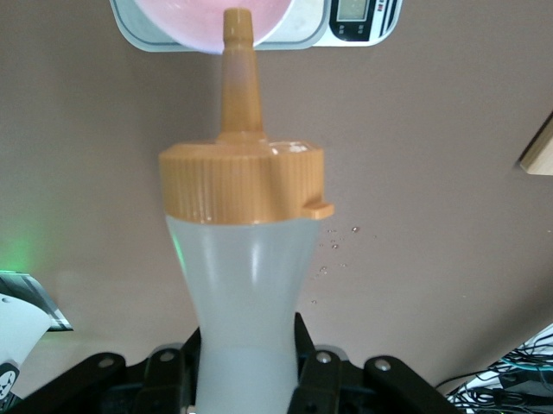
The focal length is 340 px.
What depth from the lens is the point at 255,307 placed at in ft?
0.322

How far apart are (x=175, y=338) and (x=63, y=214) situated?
14.21 inches

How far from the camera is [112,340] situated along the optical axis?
661mm

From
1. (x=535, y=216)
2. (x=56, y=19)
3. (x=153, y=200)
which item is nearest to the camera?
(x=56, y=19)

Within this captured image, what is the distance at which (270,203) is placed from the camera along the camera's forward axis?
3.44 inches

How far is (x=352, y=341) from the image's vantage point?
68.5cm

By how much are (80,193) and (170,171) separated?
0.360 meters

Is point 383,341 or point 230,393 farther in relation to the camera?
point 383,341

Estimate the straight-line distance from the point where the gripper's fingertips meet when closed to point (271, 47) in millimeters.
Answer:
195

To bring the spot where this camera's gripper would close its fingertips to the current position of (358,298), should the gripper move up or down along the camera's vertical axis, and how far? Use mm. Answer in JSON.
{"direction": "down", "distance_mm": 94}

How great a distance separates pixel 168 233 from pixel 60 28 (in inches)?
9.82

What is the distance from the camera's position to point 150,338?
0.657m

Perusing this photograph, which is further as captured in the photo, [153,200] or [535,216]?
[535,216]

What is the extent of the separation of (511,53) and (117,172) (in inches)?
15.55

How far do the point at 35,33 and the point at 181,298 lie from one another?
0.411 m

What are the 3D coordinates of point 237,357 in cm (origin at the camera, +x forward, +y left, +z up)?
(10.2, 1.3, -4.6)

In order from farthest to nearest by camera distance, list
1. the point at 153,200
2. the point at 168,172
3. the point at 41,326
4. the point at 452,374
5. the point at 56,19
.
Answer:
the point at 452,374 → the point at 41,326 → the point at 153,200 → the point at 56,19 → the point at 168,172

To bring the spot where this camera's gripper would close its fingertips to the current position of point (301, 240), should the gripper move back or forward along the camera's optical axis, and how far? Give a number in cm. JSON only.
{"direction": "forward", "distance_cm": 5.5}

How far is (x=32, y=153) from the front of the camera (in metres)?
0.344

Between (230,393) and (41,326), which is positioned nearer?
(230,393)

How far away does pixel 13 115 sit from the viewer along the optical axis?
1.026ft

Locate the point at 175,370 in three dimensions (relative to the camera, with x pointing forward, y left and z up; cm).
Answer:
(10.7, 3.3, -5.2)

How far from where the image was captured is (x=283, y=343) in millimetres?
106

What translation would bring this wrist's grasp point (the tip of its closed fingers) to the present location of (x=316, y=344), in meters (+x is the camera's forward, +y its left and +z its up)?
(0.531, -0.090, -0.224)

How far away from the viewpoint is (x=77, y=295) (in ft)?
1.775

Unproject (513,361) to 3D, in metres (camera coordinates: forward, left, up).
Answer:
(0.800, -0.567, -0.371)

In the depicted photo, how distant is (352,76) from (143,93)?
0.189 m
